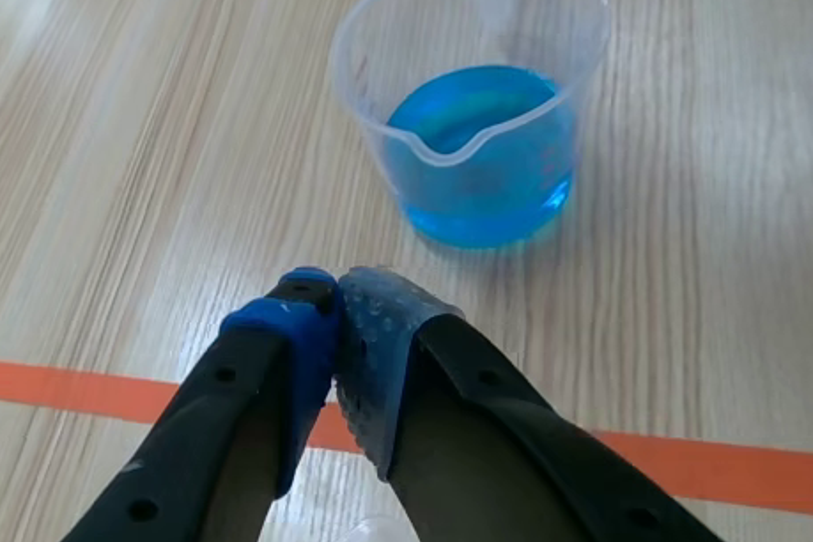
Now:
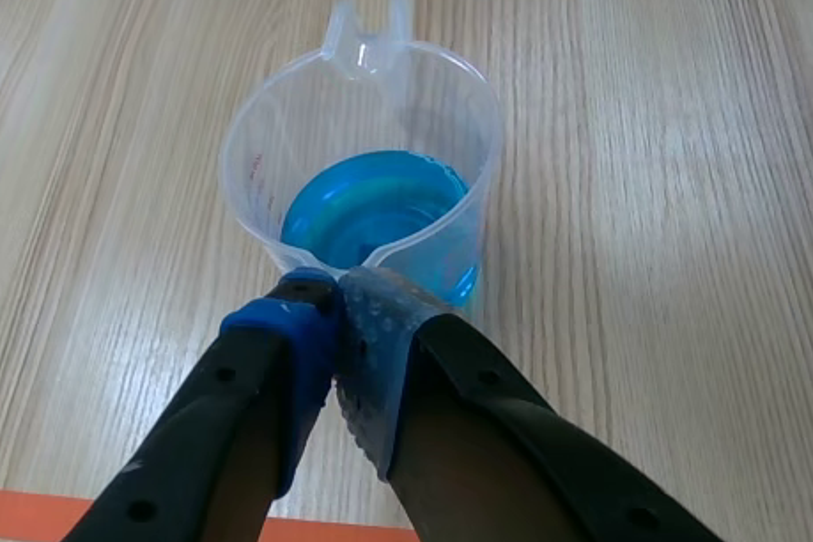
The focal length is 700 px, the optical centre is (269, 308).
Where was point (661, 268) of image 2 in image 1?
[762, 184]
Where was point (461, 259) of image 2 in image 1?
[559, 158]
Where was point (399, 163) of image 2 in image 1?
[501, 79]
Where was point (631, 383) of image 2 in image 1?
[723, 291]
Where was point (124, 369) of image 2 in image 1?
[222, 271]
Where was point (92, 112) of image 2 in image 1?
[196, 41]
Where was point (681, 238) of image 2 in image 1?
[785, 156]
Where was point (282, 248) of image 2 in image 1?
[389, 130]
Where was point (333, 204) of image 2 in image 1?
[432, 115]
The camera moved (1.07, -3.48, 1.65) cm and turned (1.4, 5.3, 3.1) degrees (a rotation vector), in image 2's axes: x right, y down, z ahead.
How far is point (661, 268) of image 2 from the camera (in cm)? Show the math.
Match in image 1: (762, 184)
Lens distortion: small
Corrected for the turn = (762, 184) rotated by (-1.4, -5.3, -3.1) degrees = (663, 185)
Disparity in y = 185 − 268 = -83 px
Pixels from centre = 185 − 308 = -123 px
Depth = (focal length × move down − pixels from centre × move ahead) / disparity = (700 × (-3.48) − (-123) × 1.65) / (-83) = (-2436 − (-202.95)) / (-83) = -2233.05 / (-83) = 26.9 cm
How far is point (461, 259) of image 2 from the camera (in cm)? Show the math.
Match in image 1: (559, 158)
Lens distortion: small
Corrected for the turn = (559, 158) rotated by (-1.4, -5.3, -3.1) degrees = (477, 167)
Disparity in y = 167 − 259 = -92 px
Pixels from centre = 167 − 308 = -141 px
Depth = (focal length × move down − pixels from centre × move ahead) / disparity = (700 × (-3.48) − (-141) × 1.65) / (-92) = (-2436 − (-232.65)) / (-92) = -2203.35 / (-92) = 23.9 cm
